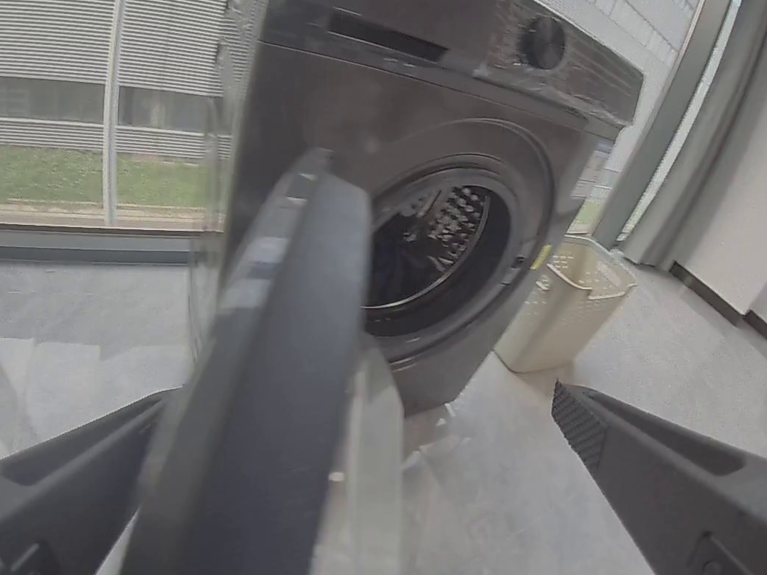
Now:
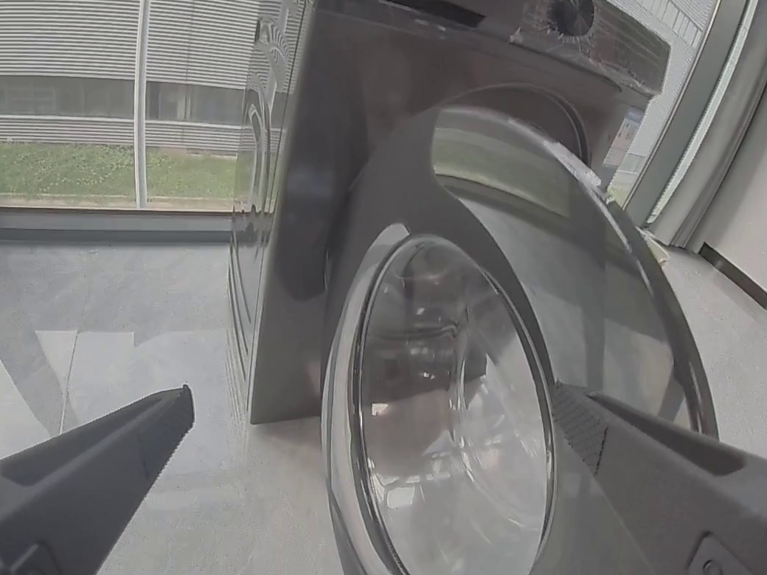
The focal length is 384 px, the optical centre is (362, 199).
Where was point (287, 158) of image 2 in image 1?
[232, 195]
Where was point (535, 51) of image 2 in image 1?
[500, 86]
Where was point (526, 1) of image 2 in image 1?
[494, 33]
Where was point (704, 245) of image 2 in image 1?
[674, 263]
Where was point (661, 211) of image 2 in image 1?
[631, 230]
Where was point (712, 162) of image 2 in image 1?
[682, 182]
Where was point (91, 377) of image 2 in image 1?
[46, 403]
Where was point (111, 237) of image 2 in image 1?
[70, 255]
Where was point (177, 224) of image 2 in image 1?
[137, 243]
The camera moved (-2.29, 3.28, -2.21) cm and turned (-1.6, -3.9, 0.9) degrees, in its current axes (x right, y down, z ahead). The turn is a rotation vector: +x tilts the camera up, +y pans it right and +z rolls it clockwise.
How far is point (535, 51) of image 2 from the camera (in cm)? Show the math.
Match in image 1: (500, 86)
Lens distortion: too large to triangulate
Depth ≈ 39.7 cm
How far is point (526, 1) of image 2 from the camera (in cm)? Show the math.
Match in image 1: (494, 33)
Lens distortion: too large to triangulate
Depth ≈ 35.8 cm
